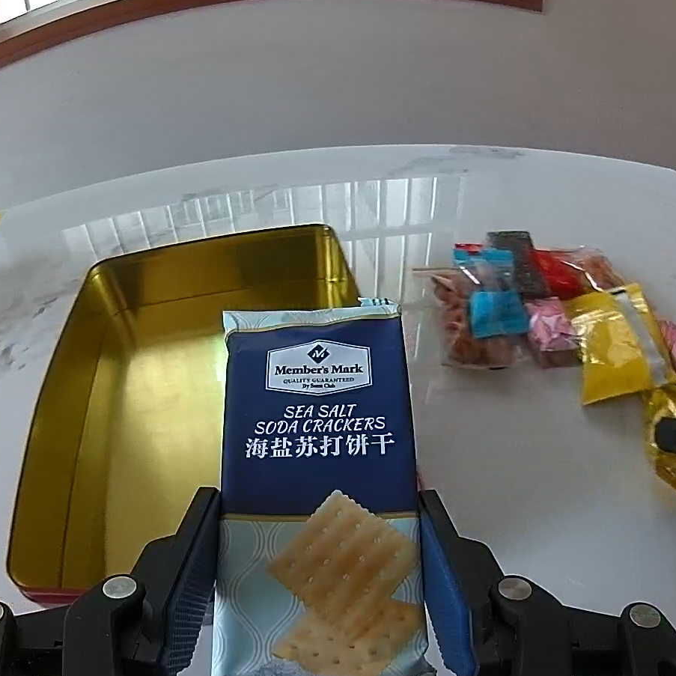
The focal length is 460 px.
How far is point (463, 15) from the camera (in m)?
0.833
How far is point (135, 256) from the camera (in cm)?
29.8
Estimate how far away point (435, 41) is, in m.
0.885
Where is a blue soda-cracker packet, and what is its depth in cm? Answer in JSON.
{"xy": [319, 410], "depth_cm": 12.5}
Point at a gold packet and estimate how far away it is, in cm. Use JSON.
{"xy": [622, 346], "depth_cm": 24.9}
